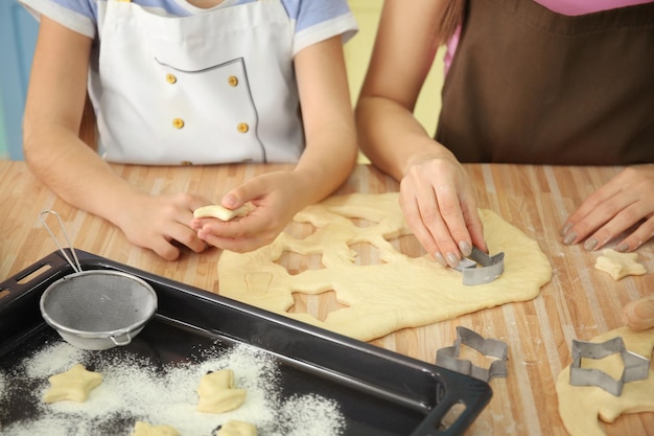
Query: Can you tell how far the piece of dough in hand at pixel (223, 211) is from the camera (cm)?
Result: I'd estimate 118.7 cm.
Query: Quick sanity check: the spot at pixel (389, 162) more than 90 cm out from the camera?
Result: Yes
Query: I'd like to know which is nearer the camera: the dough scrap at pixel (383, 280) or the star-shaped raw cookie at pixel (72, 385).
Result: The star-shaped raw cookie, I think.
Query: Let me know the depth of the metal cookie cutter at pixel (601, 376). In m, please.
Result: Roughly 1.089 m.
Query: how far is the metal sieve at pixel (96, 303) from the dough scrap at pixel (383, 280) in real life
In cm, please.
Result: It's about 28.6 cm.
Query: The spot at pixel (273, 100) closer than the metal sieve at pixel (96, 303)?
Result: No
